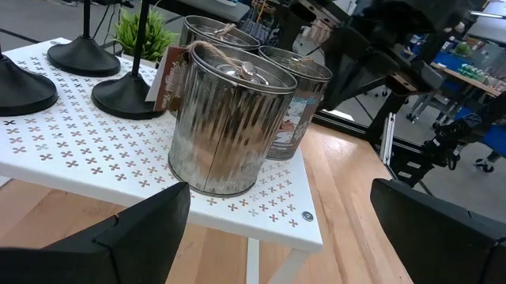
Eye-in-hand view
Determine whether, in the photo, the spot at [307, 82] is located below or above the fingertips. The spot at [307, 82] appears above the fingertips in the photo.
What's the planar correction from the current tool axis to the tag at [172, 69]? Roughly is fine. It's 7 centimeters to the left and 4 centimeters up.
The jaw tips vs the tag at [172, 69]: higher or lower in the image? The jaw tips are lower in the image.
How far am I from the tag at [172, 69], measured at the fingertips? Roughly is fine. Estimated at 13 centimeters.
